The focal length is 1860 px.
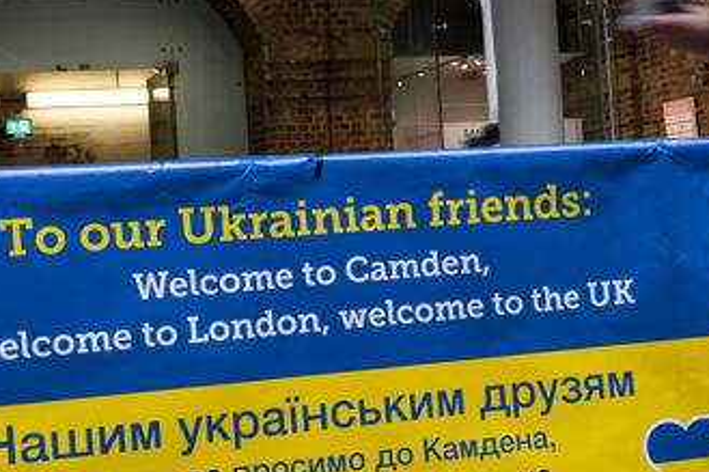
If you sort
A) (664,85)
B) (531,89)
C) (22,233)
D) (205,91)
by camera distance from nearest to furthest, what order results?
(22,233) → (531,89) → (664,85) → (205,91)

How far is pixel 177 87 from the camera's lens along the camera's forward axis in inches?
754

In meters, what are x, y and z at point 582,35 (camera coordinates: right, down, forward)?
(1.26, -1.11, 10.18)

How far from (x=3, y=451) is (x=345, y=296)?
87cm

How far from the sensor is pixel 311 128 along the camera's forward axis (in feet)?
62.1

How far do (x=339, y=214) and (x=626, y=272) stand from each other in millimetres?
784

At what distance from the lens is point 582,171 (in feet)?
15.8

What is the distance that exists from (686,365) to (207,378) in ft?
4.14

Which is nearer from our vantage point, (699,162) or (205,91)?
(699,162)

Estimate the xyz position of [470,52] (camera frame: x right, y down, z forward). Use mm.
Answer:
(1022, -1614, 16346)

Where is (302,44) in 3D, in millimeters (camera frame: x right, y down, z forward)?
(-526, -1948, 18944)

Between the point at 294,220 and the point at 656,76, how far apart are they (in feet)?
21.8

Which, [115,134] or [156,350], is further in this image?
[115,134]

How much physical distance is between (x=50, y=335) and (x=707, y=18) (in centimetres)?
186

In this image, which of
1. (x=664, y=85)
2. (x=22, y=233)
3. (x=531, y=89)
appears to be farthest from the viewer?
(x=664, y=85)

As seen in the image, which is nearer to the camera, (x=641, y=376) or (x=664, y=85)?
(x=641, y=376)

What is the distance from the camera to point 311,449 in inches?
179

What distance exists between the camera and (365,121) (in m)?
19.0

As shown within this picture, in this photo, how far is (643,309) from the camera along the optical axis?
4.82 metres

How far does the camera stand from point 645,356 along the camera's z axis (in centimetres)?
481

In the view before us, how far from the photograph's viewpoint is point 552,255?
4760 millimetres

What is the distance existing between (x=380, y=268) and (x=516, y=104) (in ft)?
15.3

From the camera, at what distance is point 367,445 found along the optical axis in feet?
15.0
